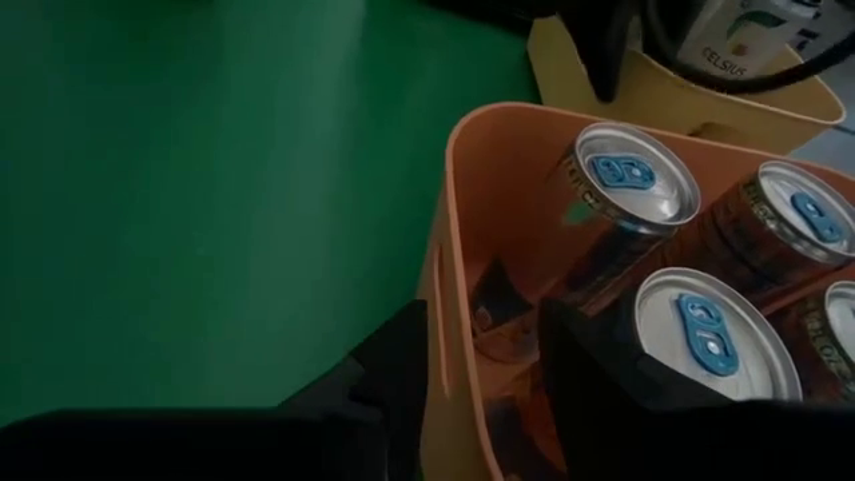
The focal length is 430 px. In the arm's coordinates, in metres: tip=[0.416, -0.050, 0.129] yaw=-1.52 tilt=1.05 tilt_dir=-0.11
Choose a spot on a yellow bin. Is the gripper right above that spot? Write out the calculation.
Yellow bin: at (770, 120)
Spot straight below the gripper: (454, 344)
Offset right in the image ~ 0.227 m
Offset up in the image ~ 0.188 m
Image right, in the arm's axes = (cos(yaw), sin(yaw)) = (cos(-1.52), sin(-1.52)) = (0.051, -0.999)
Image up, in the arm's axes = (-sin(yaw), cos(yaw)) = (0.999, 0.051)
Move = offset right * image right + offset up * image up = 0.227 * (0.051, -0.999) + 0.188 * (0.999, 0.051) = (0.199, -0.217) m
Goal = tip + move = (0.416, -0.050) + (0.199, -0.217) = (0.615, -0.267) m
Length of the move = sqrt(0.199**2 + (-0.217)**2) = 0.294 m
Lined up (within 0.02 m)? 0.294 >= 0.02, so no
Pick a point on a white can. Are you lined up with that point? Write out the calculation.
White can: at (743, 31)
Spot straight below the gripper: (454, 344)
Offset right in the image ~ 0.197 m
Offset up in the image ~ 0.231 m
Image right, in the arm's axes = (cos(yaw), sin(yaw)) = (cos(-1.52), sin(-1.52)) = (0.051, -0.999)
Image up, in the arm's axes = (-sin(yaw), cos(yaw)) = (0.999, 0.051)
Move = offset right * image right + offset up * image up = 0.197 * (0.051, -0.999) + 0.231 * (0.999, 0.051) = (0.241, -0.185) m
Goal = tip + move = (0.416, -0.050) + (0.241, -0.185) = (0.657, -0.235) m
Length of the move = sqrt(0.241**2 + (-0.185)**2) = 0.304 m
Lined up (within 0.02 m)? 0.304 >= 0.02, so no
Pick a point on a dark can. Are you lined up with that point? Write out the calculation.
Dark can: at (770, 238)
Spot straight below the gripper: (454, 344)
Offset right in the image ~ 0.125 m
Offset up in the image ~ 0.052 m
Image right, in the arm's axes = (cos(yaw), sin(yaw)) = (cos(-1.52), sin(-1.52)) = (0.051, -0.999)
Image up, in the arm's axes = (-sin(yaw), cos(yaw)) = (0.999, 0.051)
Move = offset right * image right + offset up * image up = 0.125 * (0.051, -0.999) + 0.052 * (0.999, 0.051) = (0.058, -0.122) m
Goal = tip + move = (0.416, -0.050) + (0.058, -0.122) = (0.474, -0.172) m
Length of the move = sqrt(0.058**2 + (-0.122)**2) = 0.135 m
Lined up (within 0.02 m)? 0.135 >= 0.02, so no
